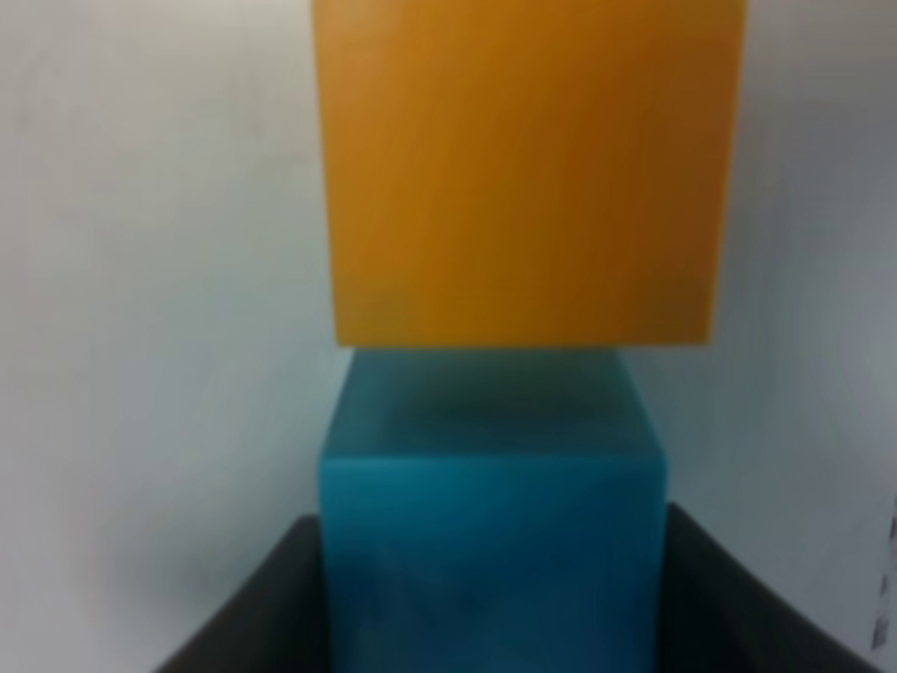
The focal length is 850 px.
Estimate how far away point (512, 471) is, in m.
0.094
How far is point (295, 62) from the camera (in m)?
0.109
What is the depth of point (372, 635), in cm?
10.1
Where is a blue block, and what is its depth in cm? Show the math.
Position in the image: (494, 480)
Edges: (321, 511), (663, 511)
Size in pixels = 663 - 321 = 342 px
Physical size ~ 3.9 cm
Distance from the camera = focal length * physical size / size in pixels = 850 * 3.9 / 342 = 9.7 cm
